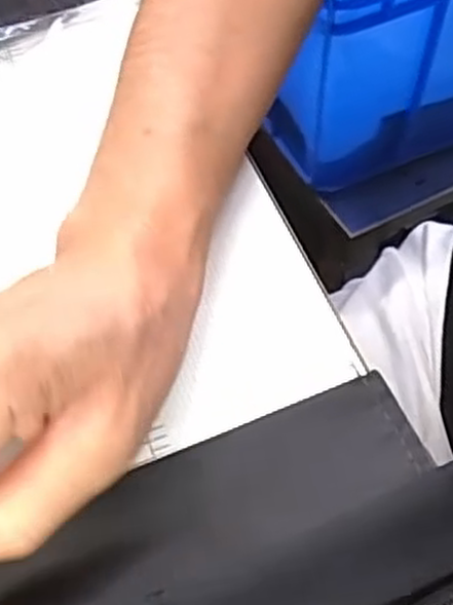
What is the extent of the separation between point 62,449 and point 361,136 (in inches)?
17.24

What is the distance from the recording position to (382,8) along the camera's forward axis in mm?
458

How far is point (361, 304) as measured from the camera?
18.52 inches

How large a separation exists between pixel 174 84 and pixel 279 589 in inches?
6.09

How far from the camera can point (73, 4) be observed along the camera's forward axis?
33.4cm

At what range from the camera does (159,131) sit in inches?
9.88

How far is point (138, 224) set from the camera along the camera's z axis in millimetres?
234

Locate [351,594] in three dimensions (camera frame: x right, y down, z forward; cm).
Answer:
(3.1, 7.3, 21.2)

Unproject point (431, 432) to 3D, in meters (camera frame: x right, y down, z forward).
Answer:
(0.107, 0.067, 0.434)

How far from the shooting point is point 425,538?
21.8 cm

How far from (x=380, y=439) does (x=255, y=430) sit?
1.45 inches

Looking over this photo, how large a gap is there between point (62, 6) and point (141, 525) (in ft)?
0.719

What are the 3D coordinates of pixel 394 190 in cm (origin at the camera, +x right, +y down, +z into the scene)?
(12.7, -8.7, 61.0)

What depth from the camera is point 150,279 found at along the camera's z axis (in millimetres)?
223

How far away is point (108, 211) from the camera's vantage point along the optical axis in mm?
239

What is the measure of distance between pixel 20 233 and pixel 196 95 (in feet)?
0.477

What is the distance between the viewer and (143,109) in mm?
258
